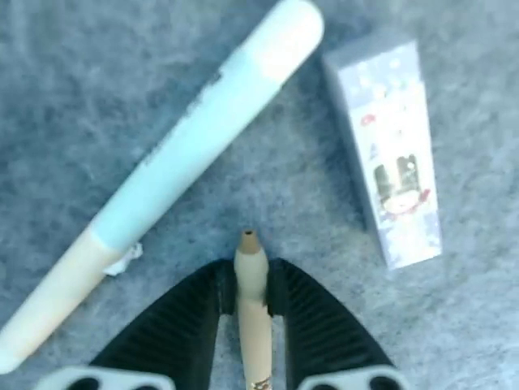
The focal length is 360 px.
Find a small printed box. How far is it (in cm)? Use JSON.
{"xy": [390, 154], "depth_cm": 8.2}
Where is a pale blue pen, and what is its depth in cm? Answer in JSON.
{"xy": [186, 137], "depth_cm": 8.1}
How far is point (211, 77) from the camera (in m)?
0.08
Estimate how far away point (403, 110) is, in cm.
7.7
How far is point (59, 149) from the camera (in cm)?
8.7
